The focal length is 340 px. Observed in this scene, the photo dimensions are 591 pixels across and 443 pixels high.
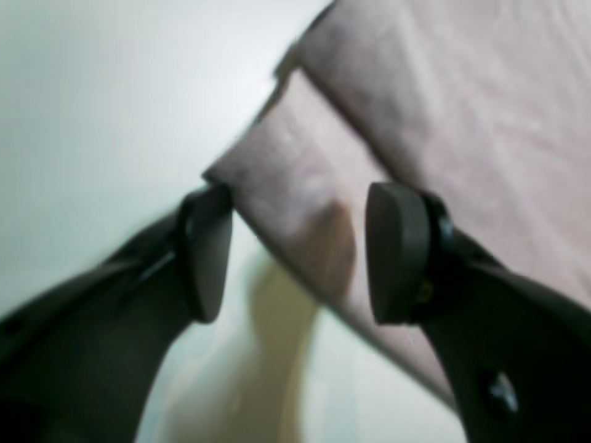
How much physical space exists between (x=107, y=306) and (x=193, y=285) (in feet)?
0.082

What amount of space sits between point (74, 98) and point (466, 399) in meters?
0.140

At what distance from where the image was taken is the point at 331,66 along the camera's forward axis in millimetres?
135

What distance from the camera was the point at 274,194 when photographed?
0.128 metres

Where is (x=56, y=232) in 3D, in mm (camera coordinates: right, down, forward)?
(-75, 4, 106)

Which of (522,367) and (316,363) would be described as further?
(316,363)

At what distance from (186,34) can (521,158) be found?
17.6cm

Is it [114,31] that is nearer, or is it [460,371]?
[460,371]

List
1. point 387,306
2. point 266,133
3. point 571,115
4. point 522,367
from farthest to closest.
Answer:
point 571,115 > point 266,133 > point 387,306 > point 522,367

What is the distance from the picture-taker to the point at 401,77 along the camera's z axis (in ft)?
0.470

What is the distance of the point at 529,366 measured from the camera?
0.058 m

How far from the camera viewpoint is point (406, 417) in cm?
15.3

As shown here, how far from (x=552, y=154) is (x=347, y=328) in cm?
15.9

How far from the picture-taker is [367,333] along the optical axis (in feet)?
0.477

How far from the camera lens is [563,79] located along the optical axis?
0.617 feet

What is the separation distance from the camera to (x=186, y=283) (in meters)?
0.086

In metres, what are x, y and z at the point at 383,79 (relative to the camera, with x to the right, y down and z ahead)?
(0.037, -0.060, 0.141)

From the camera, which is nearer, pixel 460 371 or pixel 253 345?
pixel 460 371

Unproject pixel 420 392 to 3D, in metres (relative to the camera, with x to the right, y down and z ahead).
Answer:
(0.059, 0.081, 0.156)

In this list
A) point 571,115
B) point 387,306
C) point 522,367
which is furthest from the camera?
point 571,115

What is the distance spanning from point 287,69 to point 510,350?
118 millimetres

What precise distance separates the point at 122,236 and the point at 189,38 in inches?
2.88

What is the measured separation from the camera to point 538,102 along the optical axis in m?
0.181
